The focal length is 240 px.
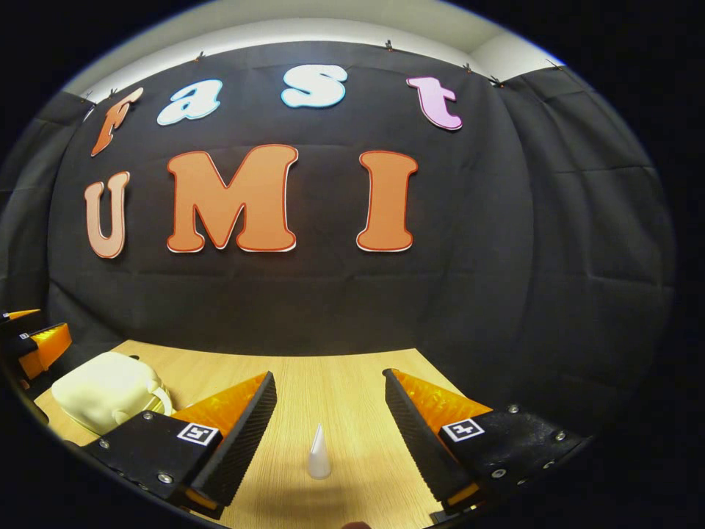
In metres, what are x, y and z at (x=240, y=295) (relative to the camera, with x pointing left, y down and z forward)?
(0.291, 0.092, 0.561)

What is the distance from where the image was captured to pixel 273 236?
535 mm

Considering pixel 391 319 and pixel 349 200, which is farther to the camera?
pixel 391 319

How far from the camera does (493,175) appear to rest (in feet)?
1.965

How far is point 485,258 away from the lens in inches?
25.35

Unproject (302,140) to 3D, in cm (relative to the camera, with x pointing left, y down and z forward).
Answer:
(10.9, -34.1, 48.9)

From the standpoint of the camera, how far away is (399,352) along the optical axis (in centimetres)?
70.6

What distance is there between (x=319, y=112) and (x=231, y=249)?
456 millimetres

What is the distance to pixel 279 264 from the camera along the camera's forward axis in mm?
560

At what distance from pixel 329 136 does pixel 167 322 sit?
0.759m

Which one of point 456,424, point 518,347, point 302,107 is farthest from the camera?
point 518,347

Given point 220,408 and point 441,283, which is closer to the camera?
point 220,408

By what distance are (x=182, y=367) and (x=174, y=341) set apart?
119 millimetres

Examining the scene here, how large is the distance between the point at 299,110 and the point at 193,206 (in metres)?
0.385

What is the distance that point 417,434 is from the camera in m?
0.077

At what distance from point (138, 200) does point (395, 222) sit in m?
0.717

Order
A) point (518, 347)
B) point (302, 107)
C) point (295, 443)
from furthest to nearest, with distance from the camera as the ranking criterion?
1. point (518, 347)
2. point (302, 107)
3. point (295, 443)

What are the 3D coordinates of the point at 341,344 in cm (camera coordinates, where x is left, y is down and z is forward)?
(3.0, 26.9, 66.7)

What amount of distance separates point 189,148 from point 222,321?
21.66 inches

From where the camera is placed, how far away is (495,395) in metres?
0.618

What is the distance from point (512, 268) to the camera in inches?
23.88

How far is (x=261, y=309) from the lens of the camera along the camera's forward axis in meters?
0.585

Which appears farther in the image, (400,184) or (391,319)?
(391,319)
